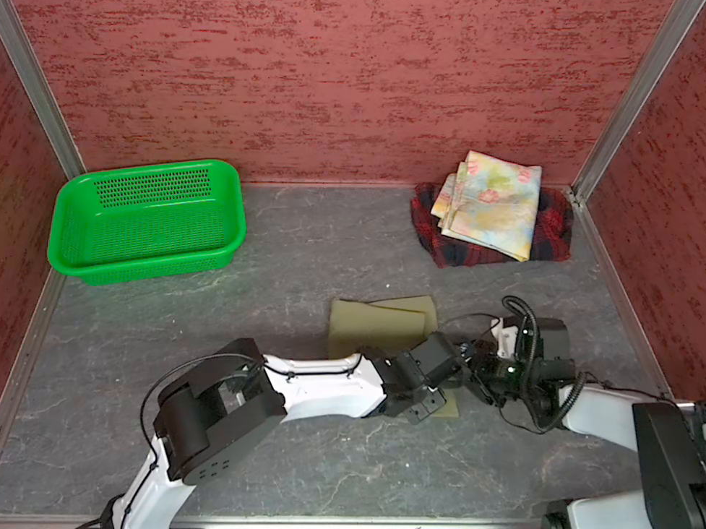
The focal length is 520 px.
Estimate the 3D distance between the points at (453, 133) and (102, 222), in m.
0.80
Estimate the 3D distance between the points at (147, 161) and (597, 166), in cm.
103.6
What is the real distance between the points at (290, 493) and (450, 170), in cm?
76.8
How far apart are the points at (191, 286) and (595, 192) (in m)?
0.97
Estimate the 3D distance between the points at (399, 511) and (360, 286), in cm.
41.6
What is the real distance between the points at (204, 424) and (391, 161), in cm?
85.1
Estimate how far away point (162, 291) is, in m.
1.05
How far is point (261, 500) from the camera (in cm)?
80.4
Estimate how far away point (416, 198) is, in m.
1.20
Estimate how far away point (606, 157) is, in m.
1.18
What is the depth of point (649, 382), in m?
0.97
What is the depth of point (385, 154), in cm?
120.1
